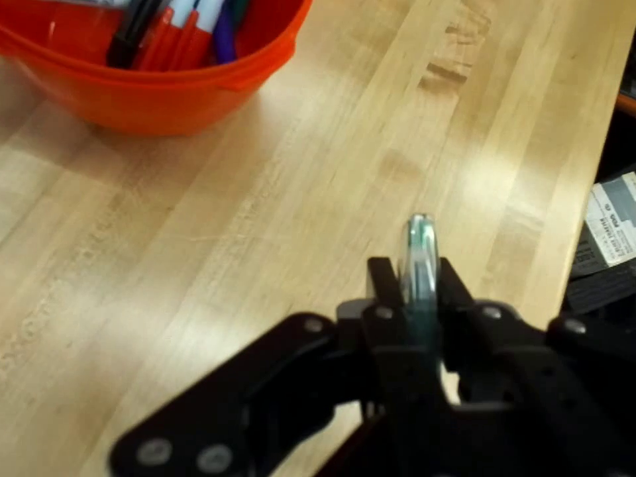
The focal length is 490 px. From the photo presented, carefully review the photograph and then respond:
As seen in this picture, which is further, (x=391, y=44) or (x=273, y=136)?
(x=391, y=44)

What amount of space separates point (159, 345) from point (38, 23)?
0.17 meters

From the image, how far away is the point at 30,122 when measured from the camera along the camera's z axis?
0.23 metres

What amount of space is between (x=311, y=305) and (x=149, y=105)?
0.387ft

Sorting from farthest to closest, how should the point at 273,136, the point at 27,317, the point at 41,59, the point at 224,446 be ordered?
1. the point at 273,136
2. the point at 27,317
3. the point at 41,59
4. the point at 224,446

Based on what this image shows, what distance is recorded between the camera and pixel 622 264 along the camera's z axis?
4.074 ft

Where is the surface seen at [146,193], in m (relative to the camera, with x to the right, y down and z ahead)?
(-0.083, -0.022, 0.236)

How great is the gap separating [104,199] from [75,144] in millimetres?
31

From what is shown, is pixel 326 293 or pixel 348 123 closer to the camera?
pixel 326 293

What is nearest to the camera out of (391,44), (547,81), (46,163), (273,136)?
(46,163)

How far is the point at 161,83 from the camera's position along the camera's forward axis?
16.8 centimetres

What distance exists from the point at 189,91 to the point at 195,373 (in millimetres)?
122

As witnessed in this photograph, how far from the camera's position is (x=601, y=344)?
0.11 meters

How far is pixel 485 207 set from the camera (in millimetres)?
284

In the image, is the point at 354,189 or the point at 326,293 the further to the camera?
the point at 354,189

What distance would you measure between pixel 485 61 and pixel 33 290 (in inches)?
11.53

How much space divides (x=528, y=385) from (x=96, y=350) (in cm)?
18.2

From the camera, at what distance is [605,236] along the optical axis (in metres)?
1.16

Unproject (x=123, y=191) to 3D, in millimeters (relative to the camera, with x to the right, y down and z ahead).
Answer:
(-93, -22, 234)

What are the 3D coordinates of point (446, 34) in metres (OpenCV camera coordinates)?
(0.084, -0.134, 0.318)

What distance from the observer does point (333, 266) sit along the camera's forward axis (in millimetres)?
250

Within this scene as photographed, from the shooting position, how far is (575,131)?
320mm

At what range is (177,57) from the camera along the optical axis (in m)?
0.23
